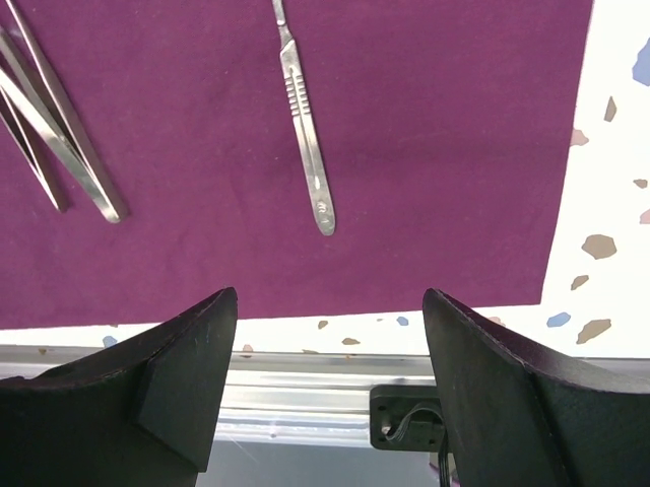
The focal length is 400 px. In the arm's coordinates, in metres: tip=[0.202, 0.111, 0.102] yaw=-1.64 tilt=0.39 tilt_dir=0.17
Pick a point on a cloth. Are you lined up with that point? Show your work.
Cloth: pixel (443, 100)
Spot straight below the gripper: (347, 204)
Offset right in the picture ≈ 0.047 m
Offset up in the picture ≈ 0.057 m
Picture right, in the arm's axes = (cos(yaw), sin(yaw)) = (cos(-1.64), sin(-1.64)) = (-0.069, -0.998)
Picture up, in the arm's axes = (-sin(yaw), cos(yaw)) = (0.998, -0.069)
Move = offset right * picture right + offset up * picture up = 0.047 * (-0.069, -0.998) + 0.057 * (0.998, -0.069) = (0.054, -0.051) m
Target = tip + move = (0.202, 0.111) + (0.054, -0.051) = (0.256, 0.060) m
Length of the move = sqrt(0.054^2 + (-0.051)^2) = 0.074 m
Lined up (within 0.02 m)? 0.074 >= 0.02, so no
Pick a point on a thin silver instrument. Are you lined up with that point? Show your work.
Thin silver instrument: pixel (42, 101)
Spot straight below the gripper: (347, 204)
Offset right in the picture ≈ -0.164 m
Offset up in the picture ≈ 0.057 m
Picture right, in the arm's axes = (cos(yaw), sin(yaw)) = (cos(-1.64), sin(-1.64)) = (-0.069, -0.998)
Picture up, in the arm's axes = (-sin(yaw), cos(yaw)) = (0.998, -0.069)
Move = offset right * picture right + offset up * picture up = -0.164 * (-0.069, -0.998) + 0.057 * (0.998, -0.069) = (0.068, 0.160) m
Target = tip + move = (0.202, 0.111) + (0.068, 0.160) = (0.270, 0.271) m
Length of the move = sqrt(0.068^2 + 0.160^2) = 0.174 m
Lined up (within 0.02 m)? 0.174 >= 0.02, so no
